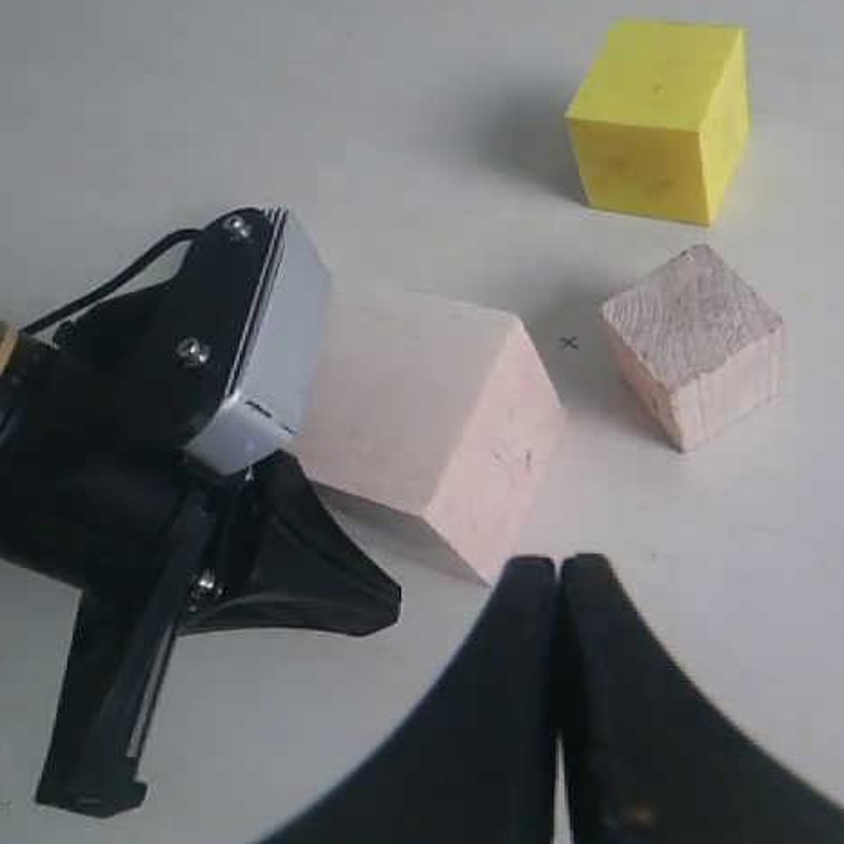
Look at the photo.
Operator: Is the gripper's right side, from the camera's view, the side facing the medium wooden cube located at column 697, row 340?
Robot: yes
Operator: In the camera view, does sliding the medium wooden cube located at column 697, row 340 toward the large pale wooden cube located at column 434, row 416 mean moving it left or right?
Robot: left
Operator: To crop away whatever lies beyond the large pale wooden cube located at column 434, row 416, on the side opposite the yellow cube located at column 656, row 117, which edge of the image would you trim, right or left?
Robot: left
